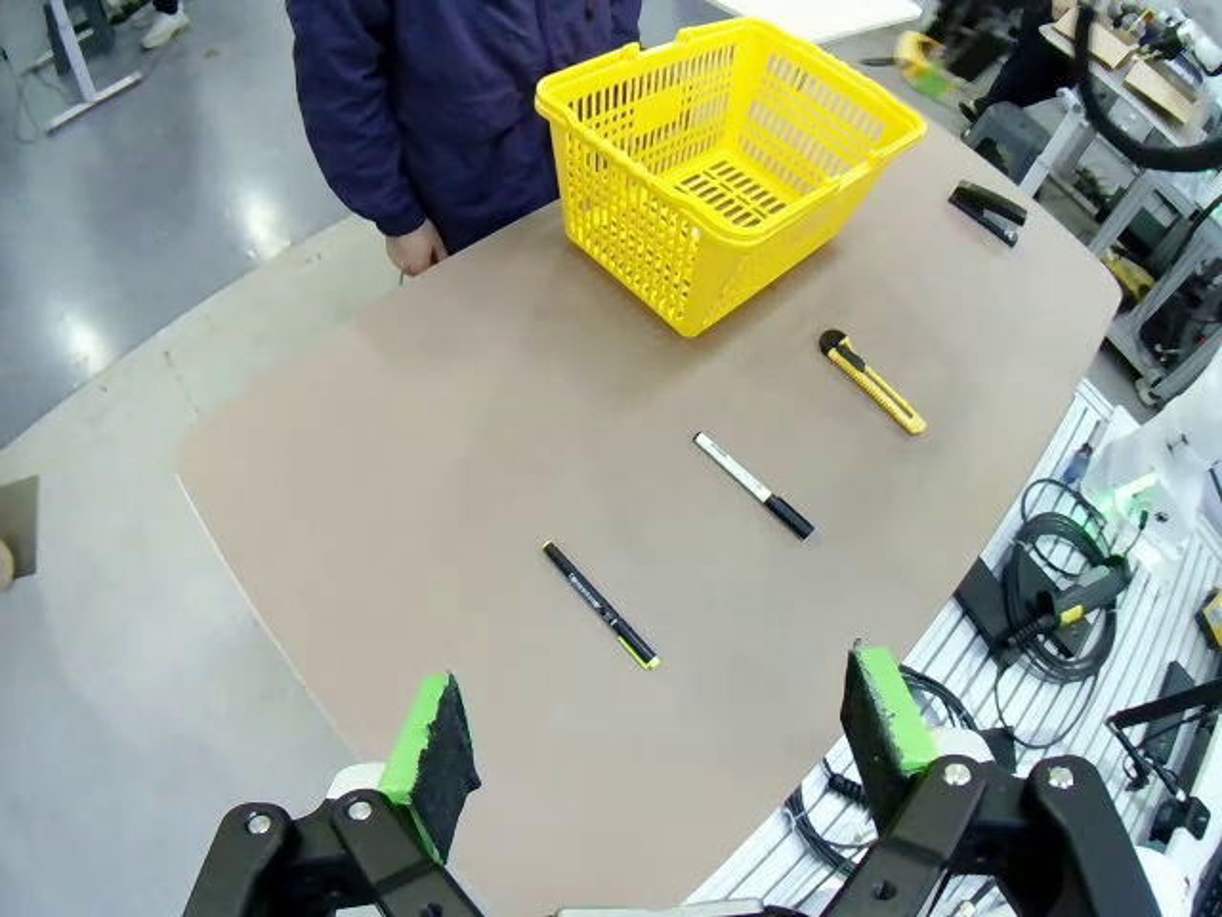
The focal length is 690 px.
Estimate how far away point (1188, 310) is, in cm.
180.9
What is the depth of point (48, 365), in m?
1.540
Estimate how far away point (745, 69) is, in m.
0.722
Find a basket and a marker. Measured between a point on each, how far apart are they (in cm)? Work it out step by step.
Basket: pixel (718, 151), depth ~ 81.5 cm
Marker: pixel (778, 507), depth ~ 60.3 cm
Gap in the image plane ~ 43.7 cm
Depth gap = 81.5 - 60.3 = 21.2 cm
Total distance = sqrt(gap in the image plane**2 + depth gap**2) = sqrt(43.7**2 + 21.2**2) = 48.6 cm
